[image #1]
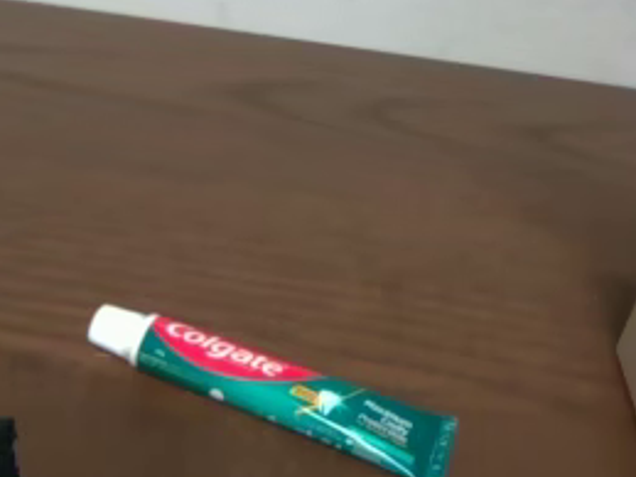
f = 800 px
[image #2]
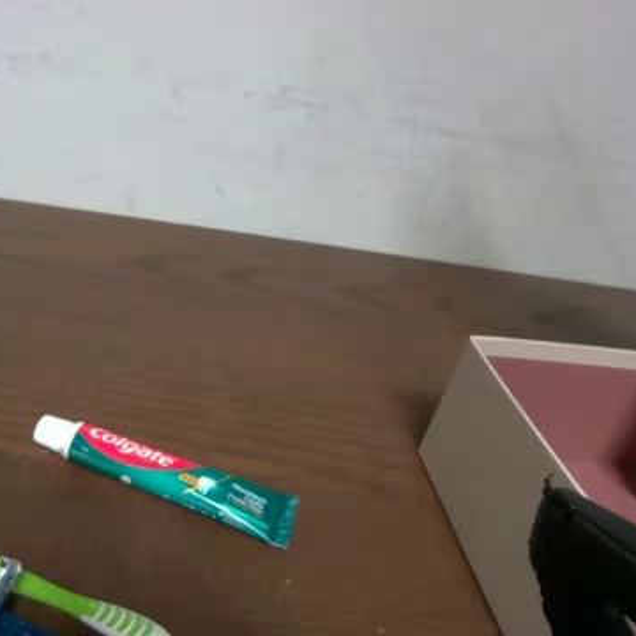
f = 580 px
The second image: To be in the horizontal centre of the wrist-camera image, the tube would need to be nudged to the right.
